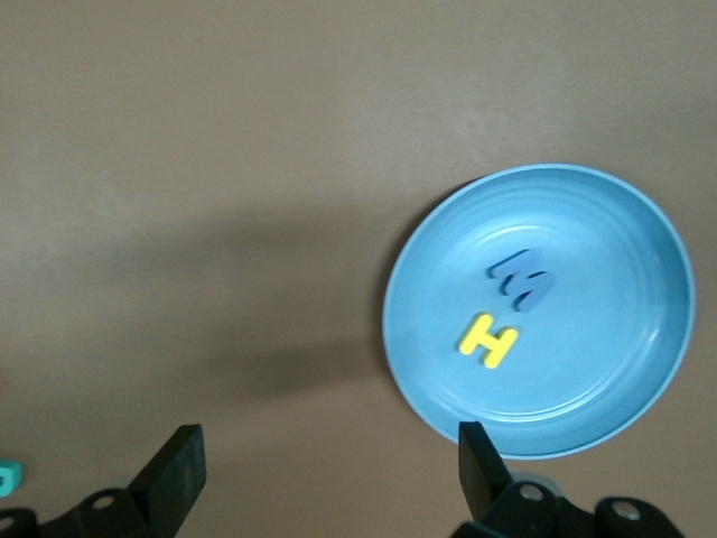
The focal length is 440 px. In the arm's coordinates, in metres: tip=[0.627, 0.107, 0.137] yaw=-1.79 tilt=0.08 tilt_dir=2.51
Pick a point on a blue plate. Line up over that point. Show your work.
Blue plate: pixel (574, 263)
Spot straight below the gripper: (349, 319)
Offset right in the image ≈ 0.151 m
Offset up in the image ≈ 0.039 m
Image right, in the arm's axes = (cos(yaw), sin(yaw)) = (cos(-1.79), sin(-1.79)) = (-0.217, -0.976)
Image up, in the arm's axes = (-sin(yaw), cos(yaw)) = (0.976, -0.217)
Move = offset right × image right + offset up × image up = 0.151 × (-0.217, -0.976) + 0.039 × (0.976, -0.217) = (0.005, -0.156) m
New position = tip + move = (0.627, 0.107) + (0.005, -0.156) = (0.632, -0.049) m
Distance to move = √(0.005² + (-0.156)²) = 0.156 m
Lined up before the move (within 0.02 m)? 0.156 ≥ 0.02, so no
